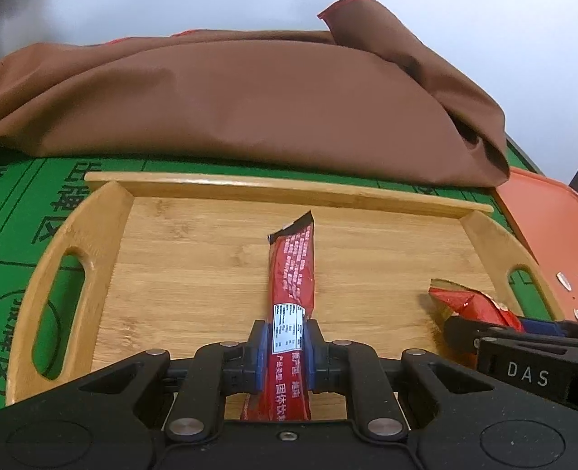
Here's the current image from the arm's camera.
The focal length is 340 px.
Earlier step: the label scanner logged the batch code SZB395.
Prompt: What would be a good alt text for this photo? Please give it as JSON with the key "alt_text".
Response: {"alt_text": "A slim red packet over a light wooden tray on a green patterned surface, with black gripper parts in front and a brown cloth behind"}

Prompt: The bamboo tray at (181, 242) from the long red stick packet at (292, 269), distance?
Response: approx. 88 mm

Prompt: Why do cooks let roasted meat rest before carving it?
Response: Resting helps the meat hold on to its juices when it is cut.

Prompt: is the surface at (308, 247) closer than 100 mm to the camera
Response: no

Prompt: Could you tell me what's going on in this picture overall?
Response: A light wooden tray with cut-out handles sits on a green patterned surface, with a brown cloth bunched up behind it. A slim red packet is over the middle of the tray and another red wrapper shows at the right. Black gripper parts cover the bottom of the view.

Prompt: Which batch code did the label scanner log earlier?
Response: SZB395

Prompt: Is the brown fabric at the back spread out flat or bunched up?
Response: Bunched and folded over

Prompt: What's the depth of the brown cloth at (244, 105) in this frame?
Response: approx. 310 mm

